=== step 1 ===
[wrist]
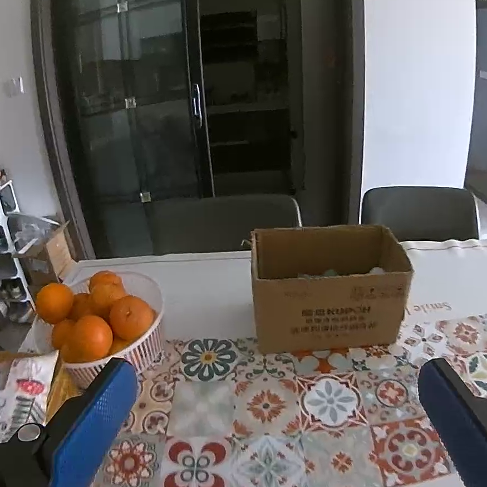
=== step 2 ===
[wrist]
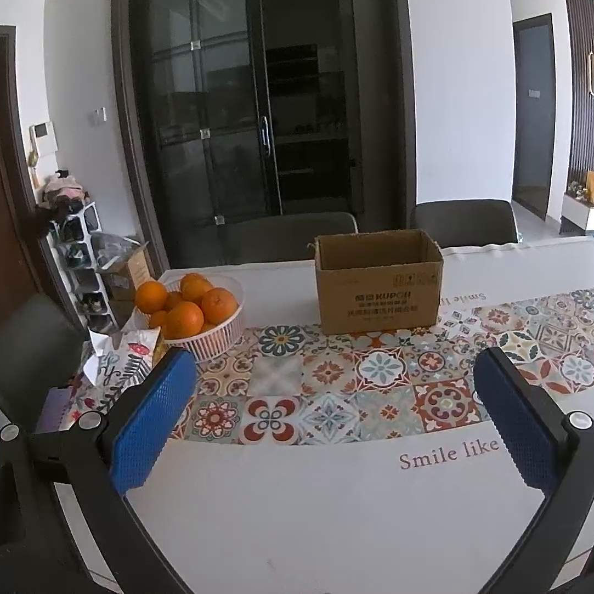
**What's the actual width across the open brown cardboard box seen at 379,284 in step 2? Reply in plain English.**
Measured across, the open brown cardboard box seen at 379,284 in step 2 comes to 230 mm.

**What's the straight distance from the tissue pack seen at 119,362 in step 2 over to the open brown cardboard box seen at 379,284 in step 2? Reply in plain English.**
Measured point to point, the tissue pack seen at 119,362 in step 2 and the open brown cardboard box seen at 379,284 in step 2 are 447 mm apart.

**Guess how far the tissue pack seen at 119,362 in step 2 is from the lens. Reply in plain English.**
The tissue pack seen at 119,362 in step 2 is at a depth of 383 mm.

